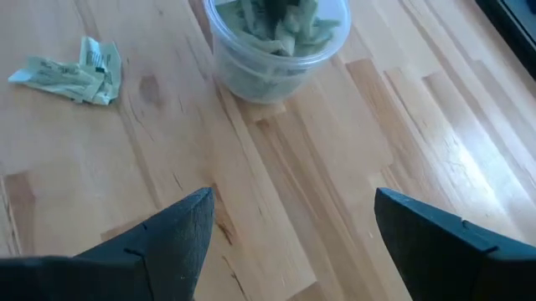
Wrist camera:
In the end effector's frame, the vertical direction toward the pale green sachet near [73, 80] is up.
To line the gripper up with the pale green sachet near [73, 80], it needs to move 16.9 cm to the left.
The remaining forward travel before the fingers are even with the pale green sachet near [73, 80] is 12.5 cm.
